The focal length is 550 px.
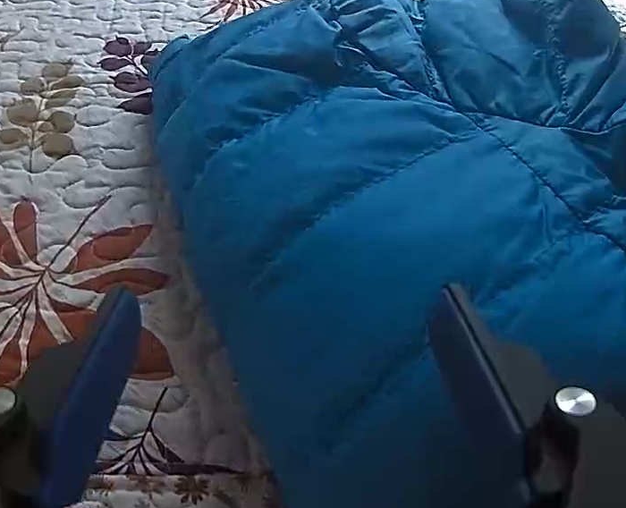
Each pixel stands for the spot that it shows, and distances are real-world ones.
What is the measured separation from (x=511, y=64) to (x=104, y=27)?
312mm

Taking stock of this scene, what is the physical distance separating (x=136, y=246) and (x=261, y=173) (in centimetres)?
9.2

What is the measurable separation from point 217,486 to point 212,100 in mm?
178

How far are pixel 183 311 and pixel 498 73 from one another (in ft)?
0.581

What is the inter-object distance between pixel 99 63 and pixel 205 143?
6.37 inches

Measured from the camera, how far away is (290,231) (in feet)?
0.650

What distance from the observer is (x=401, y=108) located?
0.209 m

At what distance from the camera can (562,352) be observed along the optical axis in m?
0.134

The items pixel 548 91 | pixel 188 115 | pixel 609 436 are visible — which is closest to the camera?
pixel 609 436

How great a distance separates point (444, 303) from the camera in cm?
11.5

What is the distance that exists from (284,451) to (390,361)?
54 mm

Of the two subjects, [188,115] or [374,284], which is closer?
[374,284]

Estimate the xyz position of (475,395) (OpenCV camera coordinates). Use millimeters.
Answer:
(29, 26, 95)

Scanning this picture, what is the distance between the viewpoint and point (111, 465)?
203 mm

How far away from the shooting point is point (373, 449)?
0.505ft

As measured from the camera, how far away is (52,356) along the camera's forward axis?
0.297 feet

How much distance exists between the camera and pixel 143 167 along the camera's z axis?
11.98 inches

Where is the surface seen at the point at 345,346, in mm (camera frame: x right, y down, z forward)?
(10, 29, 170)

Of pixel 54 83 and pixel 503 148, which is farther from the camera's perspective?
pixel 54 83

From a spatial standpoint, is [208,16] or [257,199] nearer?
[257,199]

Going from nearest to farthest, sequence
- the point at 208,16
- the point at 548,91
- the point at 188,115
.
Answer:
the point at 548,91
the point at 188,115
the point at 208,16

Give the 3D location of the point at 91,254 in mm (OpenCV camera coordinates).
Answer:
(-110, 3, 261)

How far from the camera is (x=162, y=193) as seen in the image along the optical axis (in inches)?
11.60
